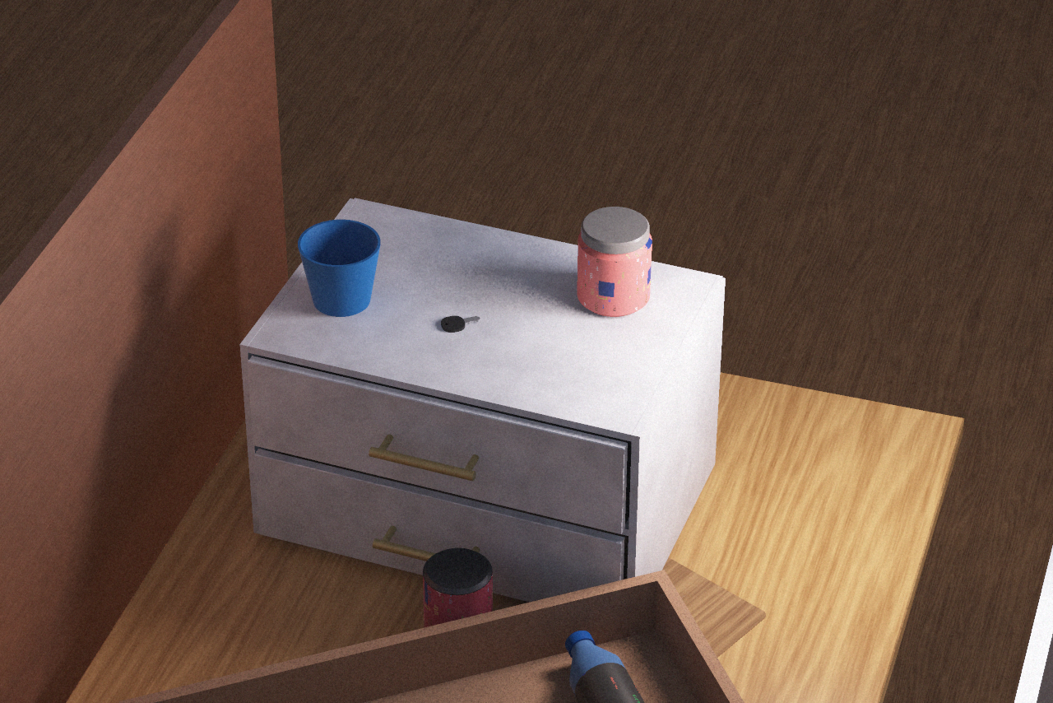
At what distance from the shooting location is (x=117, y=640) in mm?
3025

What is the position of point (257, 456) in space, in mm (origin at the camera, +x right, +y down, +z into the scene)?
(-297, 116, 3080)

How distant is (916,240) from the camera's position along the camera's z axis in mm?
4899

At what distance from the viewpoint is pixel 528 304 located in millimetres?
3069

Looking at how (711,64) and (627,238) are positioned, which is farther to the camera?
(711,64)

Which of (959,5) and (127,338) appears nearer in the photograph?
(127,338)

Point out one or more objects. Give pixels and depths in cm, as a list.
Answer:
- bottle (598,672): 289.8 cm
- jar (614,262): 299.9 cm

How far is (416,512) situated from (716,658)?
14.89 inches

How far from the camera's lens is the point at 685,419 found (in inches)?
120.85

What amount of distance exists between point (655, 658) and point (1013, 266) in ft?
6.64

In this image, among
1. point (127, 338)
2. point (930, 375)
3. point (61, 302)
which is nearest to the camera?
point (61, 302)

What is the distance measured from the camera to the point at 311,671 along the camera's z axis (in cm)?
289.3

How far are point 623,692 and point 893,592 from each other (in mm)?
385

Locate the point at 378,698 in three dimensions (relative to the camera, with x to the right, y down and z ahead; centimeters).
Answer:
(-15.6, 36.7, 295.0)

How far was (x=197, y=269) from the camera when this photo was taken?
127.15 inches

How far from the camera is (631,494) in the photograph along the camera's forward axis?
293.2 centimetres

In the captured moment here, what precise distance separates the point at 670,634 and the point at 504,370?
1.094 feet

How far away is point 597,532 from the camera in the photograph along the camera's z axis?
2.98 metres
